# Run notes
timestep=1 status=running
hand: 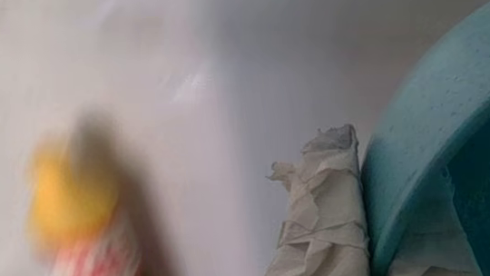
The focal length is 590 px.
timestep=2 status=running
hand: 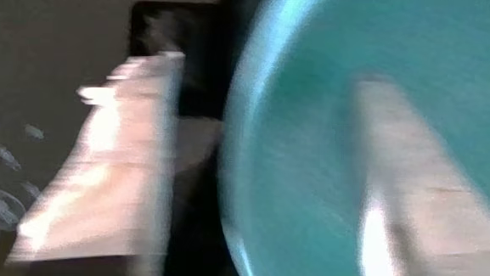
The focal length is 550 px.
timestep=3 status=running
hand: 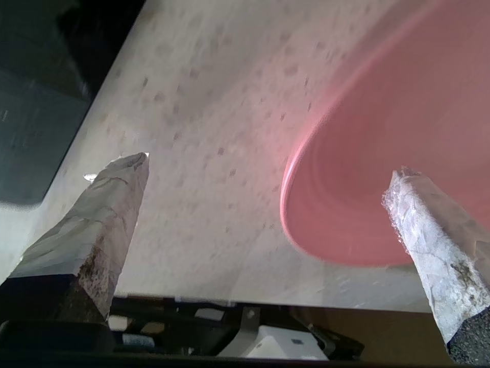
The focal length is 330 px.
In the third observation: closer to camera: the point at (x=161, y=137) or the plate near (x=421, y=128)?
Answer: the point at (x=161, y=137)
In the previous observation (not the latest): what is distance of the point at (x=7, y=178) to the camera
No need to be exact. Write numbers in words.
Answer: seventeen centimetres
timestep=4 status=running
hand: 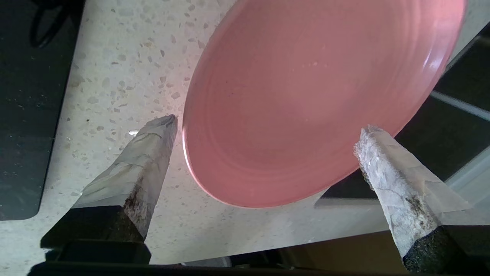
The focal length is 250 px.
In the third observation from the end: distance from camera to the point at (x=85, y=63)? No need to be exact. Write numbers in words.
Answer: fifteen centimetres
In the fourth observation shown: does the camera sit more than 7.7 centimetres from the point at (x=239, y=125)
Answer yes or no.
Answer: yes
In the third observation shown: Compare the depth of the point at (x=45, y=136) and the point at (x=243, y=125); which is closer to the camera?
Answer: the point at (x=45, y=136)
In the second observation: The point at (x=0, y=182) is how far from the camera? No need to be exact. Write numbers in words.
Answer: seventeen centimetres
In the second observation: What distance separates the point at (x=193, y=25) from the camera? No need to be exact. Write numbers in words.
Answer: fifteen centimetres
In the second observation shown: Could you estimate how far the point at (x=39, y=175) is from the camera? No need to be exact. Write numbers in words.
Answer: seventeen centimetres
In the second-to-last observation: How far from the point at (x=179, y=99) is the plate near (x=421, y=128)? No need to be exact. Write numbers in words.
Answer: eleven centimetres
